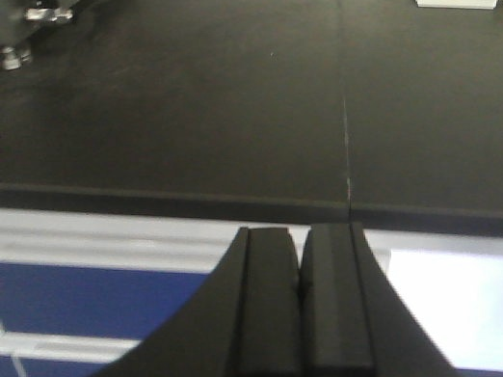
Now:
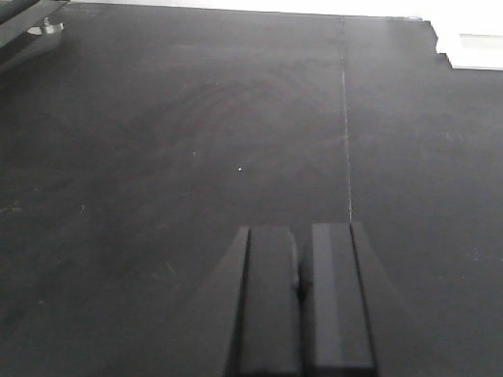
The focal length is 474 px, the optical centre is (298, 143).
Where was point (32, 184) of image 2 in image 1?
[140, 58]
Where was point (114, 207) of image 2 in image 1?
[194, 68]
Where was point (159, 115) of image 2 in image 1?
[211, 29]
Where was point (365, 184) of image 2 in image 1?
[351, 61]
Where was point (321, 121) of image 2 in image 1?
[322, 32]
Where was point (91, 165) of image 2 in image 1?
[173, 51]
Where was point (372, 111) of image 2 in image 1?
[358, 28]
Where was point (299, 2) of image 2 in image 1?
out of view
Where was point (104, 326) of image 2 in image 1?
[203, 109]
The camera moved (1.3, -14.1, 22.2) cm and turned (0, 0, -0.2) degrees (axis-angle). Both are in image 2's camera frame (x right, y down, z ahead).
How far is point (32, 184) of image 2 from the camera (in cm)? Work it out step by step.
In image 1: (140, 58)
Lens distortion: small
Corrected for the turn = (140, 58) rotated by (0, 0, 0.2) degrees = (140, 57)
Shift in y = 57 − 184 = -127 px
Pixels from centre = 57 − 143 = -86 px
Depth = (focal length × move down − pixels from centre × move ahead) / shift = (474 × (-14.1) − (-86) × 22.2) / (-127) = (-6683.4 − (-1909.2)) / (-127) = -4774.2 / (-127) = 37.6 cm
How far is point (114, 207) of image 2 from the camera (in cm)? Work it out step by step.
In image 1: (194, 68)
Lens distortion: small
Corrected for the turn = (194, 68) rotated by (0, 0, 0.2) degrees = (194, 68)
Shift in y = 68 − 207 = -139 px
Pixels from centre = 68 − 143 = -75 px
Depth = (focal length × move down − pixels from centre × move ahead) / shift = (474 × (-14.1) − (-75) × 22.2) / (-139) = (-6683.4 − (-1665)) / (-139) = -5018.4 / (-139) = 36.1 cm
